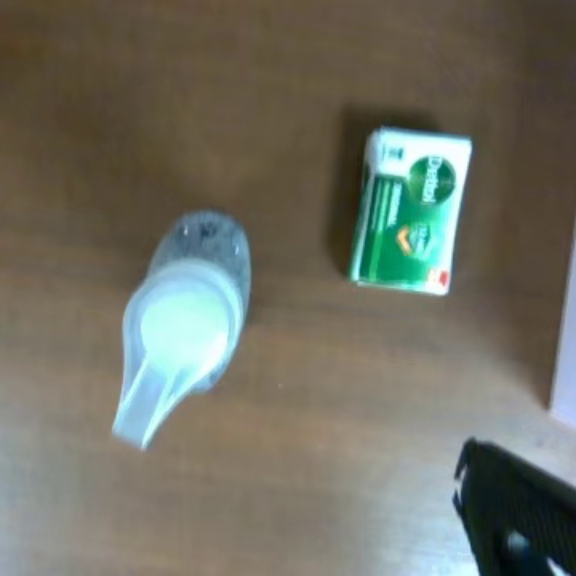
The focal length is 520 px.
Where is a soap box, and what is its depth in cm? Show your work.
Position in the image: (415, 160)
Opposite edges: (400, 288), (420, 132)
Apparent span = √((420 - 400)² + (288 - 132)²) = 157 px
True span ≈ 8.8 cm
Distance = focal length × true span / apparent span = 520 × 8.8 / 157 = 29.1 cm
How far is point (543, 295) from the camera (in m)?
0.321
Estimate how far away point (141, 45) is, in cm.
32.0
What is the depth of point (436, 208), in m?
0.291
